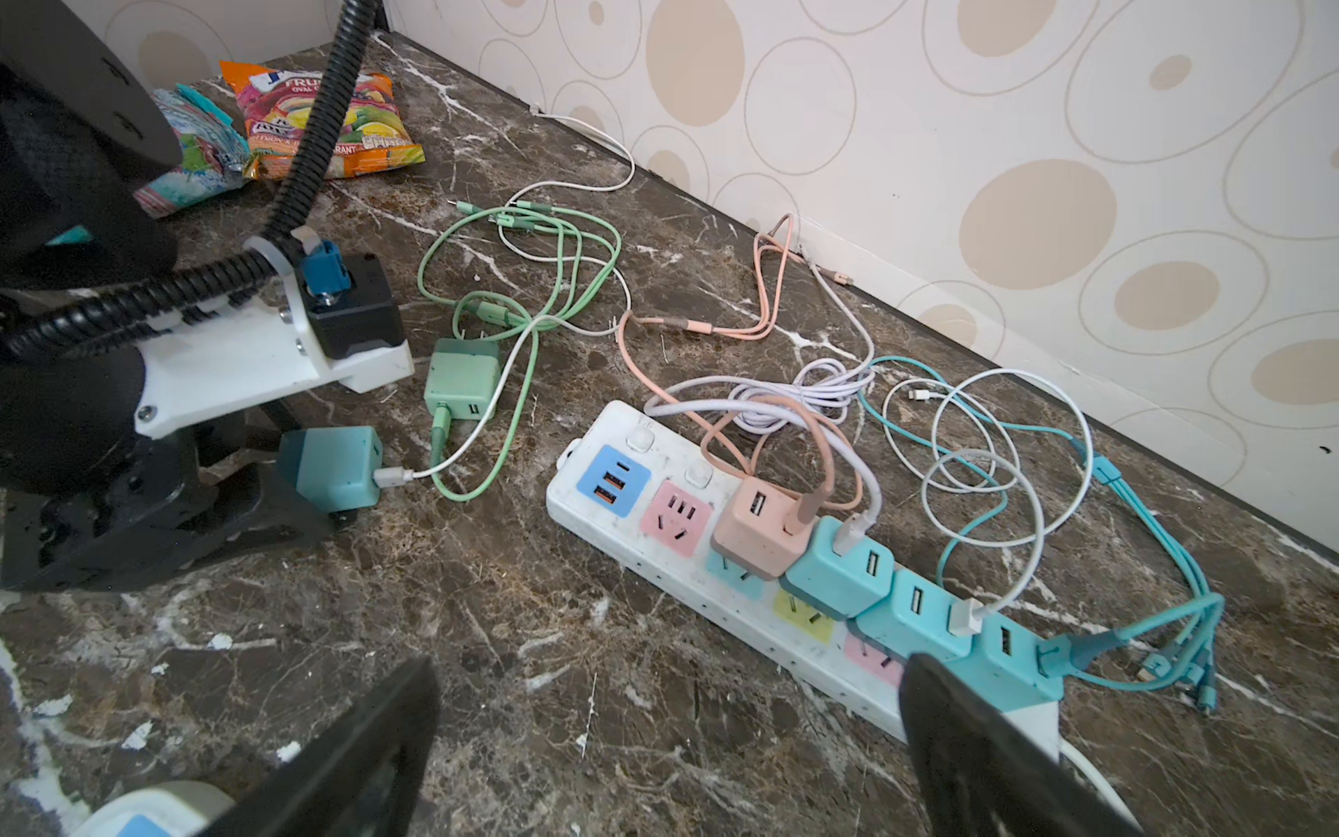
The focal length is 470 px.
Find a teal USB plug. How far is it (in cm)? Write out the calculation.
Pixel: (904, 623)
Edges: (899, 656), (941, 588)
Apparent span = sqrt((941 - 899)**2 + (656 - 588)**2) = 80 px
True span ~ 4.0 cm
Distance from the camera = focal length * true span / apparent span = 470 * 4.0 / 80 = 23.5 cm
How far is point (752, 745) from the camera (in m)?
0.245
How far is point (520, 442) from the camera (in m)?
0.312
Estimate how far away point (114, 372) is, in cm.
16.1
